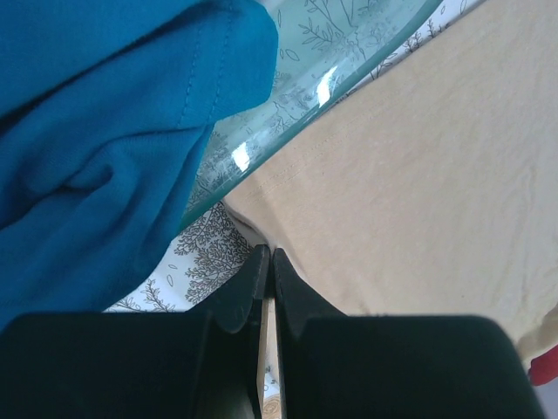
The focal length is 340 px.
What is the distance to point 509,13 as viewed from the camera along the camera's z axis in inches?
9.15

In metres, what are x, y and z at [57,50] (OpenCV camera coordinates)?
(-0.045, -0.034, 0.070)

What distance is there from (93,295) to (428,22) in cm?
22.9

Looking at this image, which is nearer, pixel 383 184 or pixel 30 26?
pixel 30 26

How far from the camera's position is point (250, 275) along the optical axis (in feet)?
0.347

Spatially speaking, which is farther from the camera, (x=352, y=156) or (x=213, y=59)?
(x=352, y=156)

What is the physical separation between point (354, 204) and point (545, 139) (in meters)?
0.226

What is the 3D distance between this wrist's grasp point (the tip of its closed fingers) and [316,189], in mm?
89

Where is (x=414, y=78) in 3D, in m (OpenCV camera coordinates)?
(0.092, -0.087, 0.220)

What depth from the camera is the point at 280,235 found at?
8.87 inches

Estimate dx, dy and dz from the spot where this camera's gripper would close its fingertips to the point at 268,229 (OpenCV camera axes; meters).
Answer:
(-0.001, -0.008, 0.068)

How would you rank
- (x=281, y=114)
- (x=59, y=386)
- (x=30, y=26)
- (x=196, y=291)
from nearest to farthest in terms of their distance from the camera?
1. (x=59, y=386)
2. (x=30, y=26)
3. (x=281, y=114)
4. (x=196, y=291)

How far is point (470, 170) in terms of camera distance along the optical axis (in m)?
0.292

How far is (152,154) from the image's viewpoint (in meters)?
0.080

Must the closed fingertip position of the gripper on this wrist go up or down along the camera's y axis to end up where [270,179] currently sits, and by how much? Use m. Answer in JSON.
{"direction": "up", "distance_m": 0.038}

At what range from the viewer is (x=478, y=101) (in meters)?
0.257

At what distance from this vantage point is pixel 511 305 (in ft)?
1.569

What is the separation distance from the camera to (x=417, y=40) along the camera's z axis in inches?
8.17

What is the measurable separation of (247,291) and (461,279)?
366mm

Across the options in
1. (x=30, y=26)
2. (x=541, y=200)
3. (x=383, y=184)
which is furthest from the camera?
(x=541, y=200)

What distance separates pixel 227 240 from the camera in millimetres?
210

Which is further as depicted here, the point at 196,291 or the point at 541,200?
the point at 541,200

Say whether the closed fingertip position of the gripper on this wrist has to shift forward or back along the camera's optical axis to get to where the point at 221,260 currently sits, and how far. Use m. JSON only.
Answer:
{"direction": "forward", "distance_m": 0.065}

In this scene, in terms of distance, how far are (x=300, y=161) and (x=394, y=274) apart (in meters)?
0.163

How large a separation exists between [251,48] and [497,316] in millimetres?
533

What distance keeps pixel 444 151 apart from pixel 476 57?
6.8cm

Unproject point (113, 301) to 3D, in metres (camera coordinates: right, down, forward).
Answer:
(-0.038, 0.021, 0.082)
